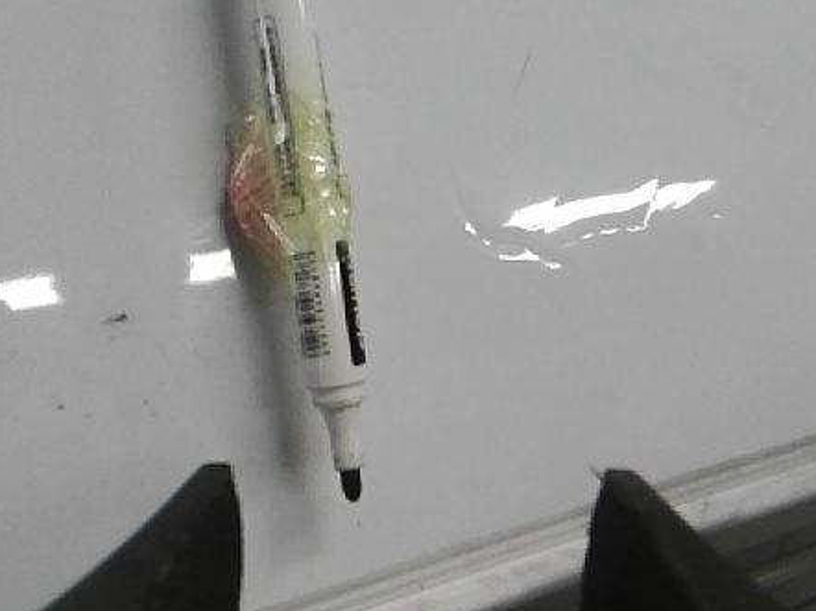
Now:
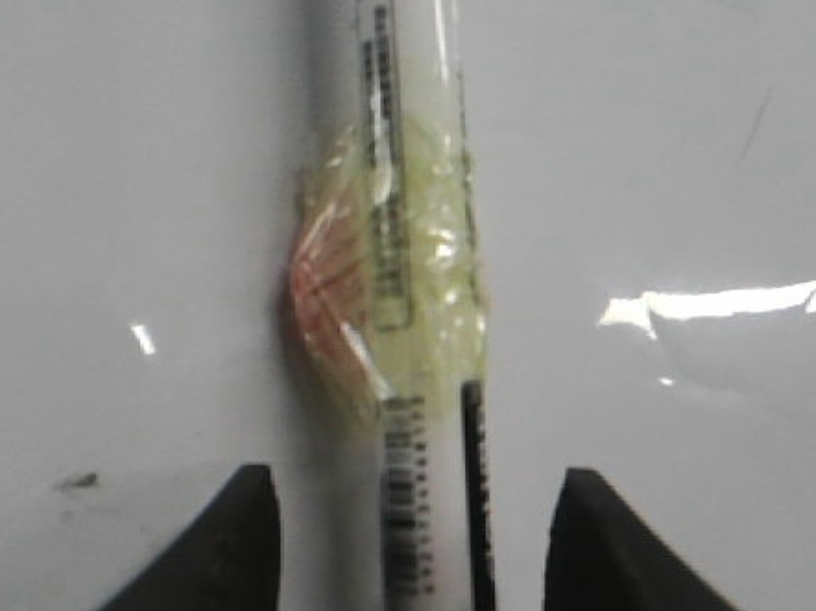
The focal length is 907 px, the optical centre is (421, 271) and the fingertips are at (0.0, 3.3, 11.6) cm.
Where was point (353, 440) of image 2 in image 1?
[278, 287]
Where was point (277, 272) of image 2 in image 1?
[221, 188]
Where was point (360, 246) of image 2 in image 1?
[270, 169]
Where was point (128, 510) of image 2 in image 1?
[147, 332]
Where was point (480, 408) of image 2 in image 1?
[348, 256]
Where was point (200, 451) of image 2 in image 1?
[187, 297]
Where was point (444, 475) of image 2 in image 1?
[329, 292]
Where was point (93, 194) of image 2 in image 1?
[100, 149]
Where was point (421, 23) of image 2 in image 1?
[294, 35]
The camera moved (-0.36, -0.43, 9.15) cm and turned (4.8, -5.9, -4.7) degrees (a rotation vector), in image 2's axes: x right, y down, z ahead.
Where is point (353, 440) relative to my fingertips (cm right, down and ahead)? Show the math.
Same point in image 1: (278, 287)
Lens distortion: small
Corrected for the turn = (278, 287) rotated by (-4.8, 5.9, 4.7) degrees = (368, 355)
Disparity in y = 355 - 440 = -85 px
Pixels from centre = 355 - 271 = 84 px
Depth = (focal length * move down - pixels from centre * move ahead) / disparity = (907 * (-0.43) - 84 * 9.15) / (-85) = (-390.01 - 768.6) / (-85) = -1158.61 / (-85) = 13.6 cm
Right of the camera = (x - centre x) * depth / focal length = (353 - 421) * 13.6 / 907 = -1.0 cm
Down from the camera = (y - centre y) * depth / focal length = (440 - 271) * 13.6 / 907 = 2.5 cm
Offset = (right, down, depth) - fingertips = (-1.0, 2.5, 13.6) - (0.0, 3.3, 11.6) = (-1.0, -0.8, 2.0) cm
Would closing now pinch that exact spot? no
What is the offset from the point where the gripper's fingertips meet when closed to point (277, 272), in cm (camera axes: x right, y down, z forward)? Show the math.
Same point in image 1: (221, 188)
Lens distortion: small
Corrected for the turn = (221, 188) rotated by (-4.8, 5.9, 4.7) degrees = (322, 253)
Disparity in x = 322 - 277 = 45 px
Pixels from centre = 322 - 421 = -99 px
Depth = (focal length * move right - pixels from centre * move ahead) / disparity = (907 * (-0.36) - (-99) * 9.15) / 45 = (-326.52 - (-905.85)) / 45 = 579.33 / 45 = 12.9 cm
Right of the camera = (x - centre x) * depth / focal length = (277 - 421) * 12.9 / 907 = -2.0 cm
Down from the camera = (y - centre y) * depth / focal length = (272 - 271) * 12.9 / 907 = 0.0 cm
Offset = (right, down, depth) - fingertips = (-2.0, 0.0, 12.9) - (0.0, 3.3, 11.6) = (-2.0, -3.3, 1.3) cm
Would closing now pinch that exact spot? no
